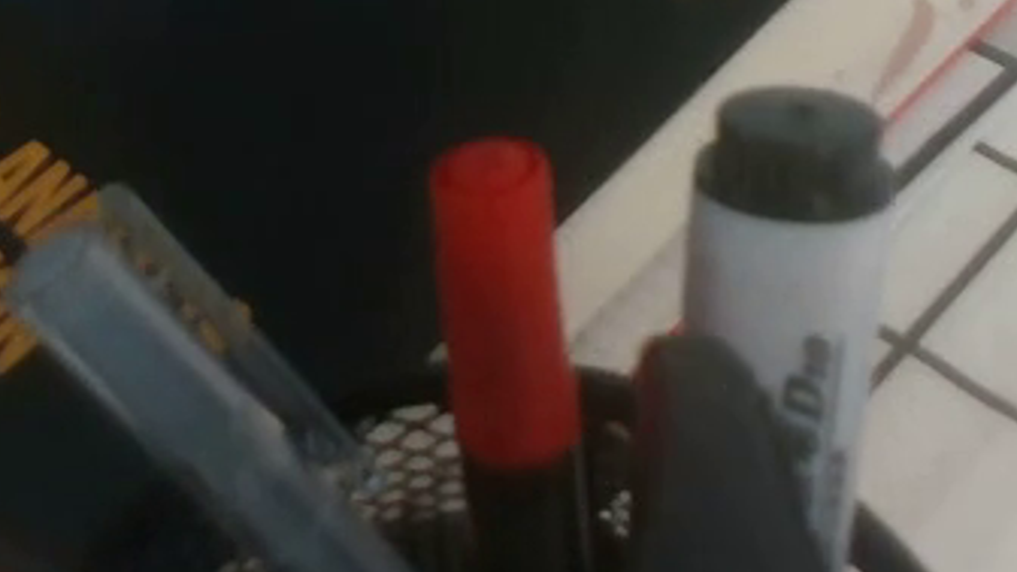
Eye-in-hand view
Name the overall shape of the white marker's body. A cylinder
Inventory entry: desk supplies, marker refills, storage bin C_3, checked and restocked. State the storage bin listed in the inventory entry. C_3
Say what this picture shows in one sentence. It is a blurry close-up of pens and markers standing in a dark mesh holder.
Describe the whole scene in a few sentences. Several pens and markers stand in a dark mesh holder, including one with a red cap and a white marker with a dark end. Behind them are a dark surface with some yellow-orange lettering at the left and a white surface with dark lines at the right. The picture is somewhat blurry.
